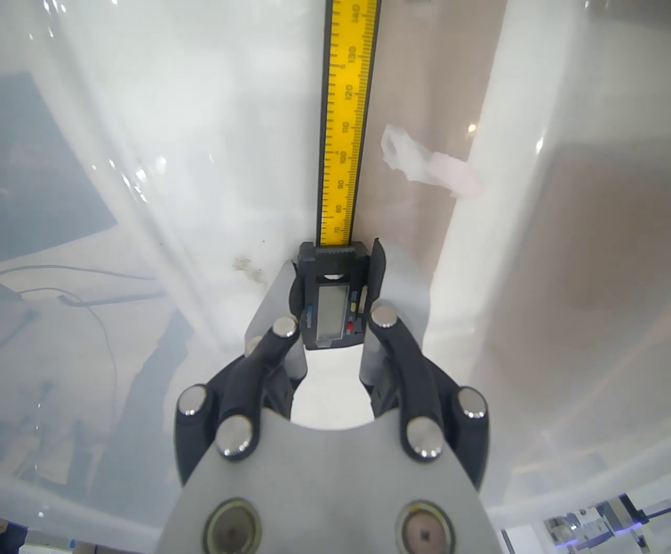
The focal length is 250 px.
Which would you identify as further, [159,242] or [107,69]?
[159,242]

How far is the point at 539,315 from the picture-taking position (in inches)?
4.59

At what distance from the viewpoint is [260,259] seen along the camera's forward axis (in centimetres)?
12.2

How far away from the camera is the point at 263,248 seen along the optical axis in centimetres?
11.9

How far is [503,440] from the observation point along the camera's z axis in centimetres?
12.1

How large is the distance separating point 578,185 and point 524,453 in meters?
0.124

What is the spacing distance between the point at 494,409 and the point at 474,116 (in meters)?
0.147

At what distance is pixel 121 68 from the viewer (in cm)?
7.3

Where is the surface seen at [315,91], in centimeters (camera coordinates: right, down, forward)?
(-0.7, -5.9, 8.3)

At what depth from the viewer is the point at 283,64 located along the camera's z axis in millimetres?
77

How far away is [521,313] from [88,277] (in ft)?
0.734

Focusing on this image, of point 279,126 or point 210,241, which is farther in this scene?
point 210,241

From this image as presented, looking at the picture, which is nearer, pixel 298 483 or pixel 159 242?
pixel 298 483

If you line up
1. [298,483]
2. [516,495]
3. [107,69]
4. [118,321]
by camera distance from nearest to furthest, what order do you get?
[298,483]
[107,69]
[516,495]
[118,321]

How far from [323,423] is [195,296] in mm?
190

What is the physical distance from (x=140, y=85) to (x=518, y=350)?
20.3cm

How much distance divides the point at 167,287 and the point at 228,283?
3.2cm

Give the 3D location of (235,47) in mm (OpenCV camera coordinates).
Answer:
(-31, -68, 74)

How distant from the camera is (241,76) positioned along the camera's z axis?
7.8cm

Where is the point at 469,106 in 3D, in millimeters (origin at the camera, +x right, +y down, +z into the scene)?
(49, -58, 89)

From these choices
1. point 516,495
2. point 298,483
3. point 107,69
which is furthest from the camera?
point 516,495

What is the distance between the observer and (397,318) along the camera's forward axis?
0.085 meters

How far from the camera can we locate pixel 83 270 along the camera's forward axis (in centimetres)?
11.5
